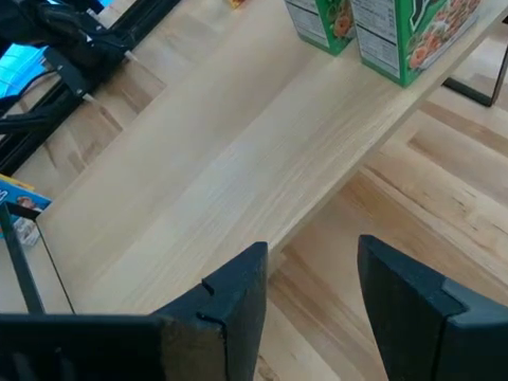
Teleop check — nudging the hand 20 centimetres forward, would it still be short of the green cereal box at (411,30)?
no
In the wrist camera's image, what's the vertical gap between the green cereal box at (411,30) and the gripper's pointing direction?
up by 7.4 centimetres
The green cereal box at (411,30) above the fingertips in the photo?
yes
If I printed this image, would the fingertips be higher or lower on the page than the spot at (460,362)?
higher
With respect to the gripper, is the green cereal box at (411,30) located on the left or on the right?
right
